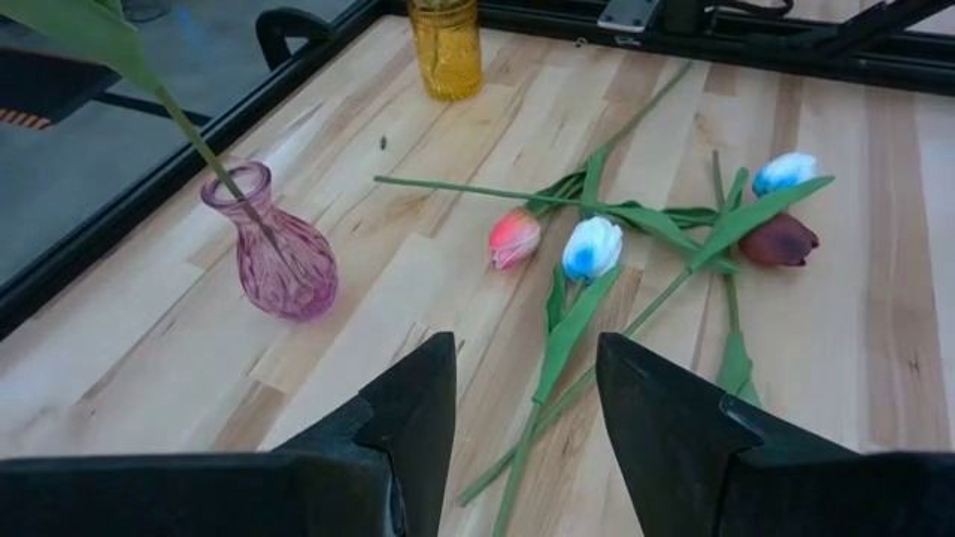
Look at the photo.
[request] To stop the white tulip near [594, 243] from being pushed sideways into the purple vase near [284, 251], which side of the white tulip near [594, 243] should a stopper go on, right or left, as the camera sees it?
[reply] left
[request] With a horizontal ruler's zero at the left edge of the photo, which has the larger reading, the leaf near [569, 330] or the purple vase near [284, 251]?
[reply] the leaf
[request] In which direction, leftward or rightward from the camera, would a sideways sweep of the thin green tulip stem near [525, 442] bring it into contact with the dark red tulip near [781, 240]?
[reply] rightward
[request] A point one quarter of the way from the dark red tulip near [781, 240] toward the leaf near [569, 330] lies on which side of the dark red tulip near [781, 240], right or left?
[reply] left
